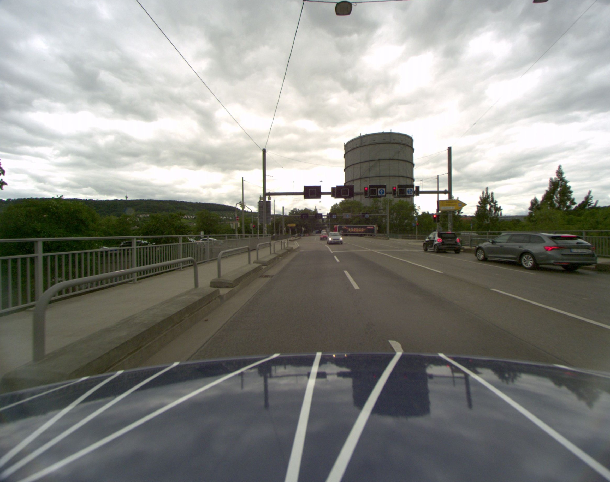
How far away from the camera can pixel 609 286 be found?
6478 mm

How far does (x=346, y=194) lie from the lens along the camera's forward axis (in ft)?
78.8

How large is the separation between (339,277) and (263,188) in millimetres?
18227

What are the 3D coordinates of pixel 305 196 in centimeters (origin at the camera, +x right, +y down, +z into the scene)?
(8, -459, 2425)

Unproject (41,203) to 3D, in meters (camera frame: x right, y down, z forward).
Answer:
(-26.87, -3.87, 25.95)

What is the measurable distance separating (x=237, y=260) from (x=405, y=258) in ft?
32.4

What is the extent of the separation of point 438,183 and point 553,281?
127 ft

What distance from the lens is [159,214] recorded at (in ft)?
83.3

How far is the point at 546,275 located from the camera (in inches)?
319

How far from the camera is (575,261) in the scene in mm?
7648

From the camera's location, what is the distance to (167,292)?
6.57 m

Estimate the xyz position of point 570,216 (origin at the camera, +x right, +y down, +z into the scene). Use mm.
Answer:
(24043, -2231, 19968)

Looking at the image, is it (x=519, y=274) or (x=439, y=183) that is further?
(x=439, y=183)

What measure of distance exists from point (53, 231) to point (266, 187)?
20.5 meters

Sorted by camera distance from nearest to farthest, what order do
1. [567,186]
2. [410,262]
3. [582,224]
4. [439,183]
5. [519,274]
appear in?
[519,274], [410,262], [582,224], [567,186], [439,183]

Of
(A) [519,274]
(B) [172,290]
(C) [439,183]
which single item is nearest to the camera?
(B) [172,290]

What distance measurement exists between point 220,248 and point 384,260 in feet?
29.3

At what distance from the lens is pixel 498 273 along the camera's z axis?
871 cm

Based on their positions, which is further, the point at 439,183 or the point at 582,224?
the point at 439,183

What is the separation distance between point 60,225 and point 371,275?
32.2m

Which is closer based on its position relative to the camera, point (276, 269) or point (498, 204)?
point (276, 269)

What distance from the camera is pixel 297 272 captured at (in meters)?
10.1

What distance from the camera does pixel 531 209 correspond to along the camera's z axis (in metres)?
29.2
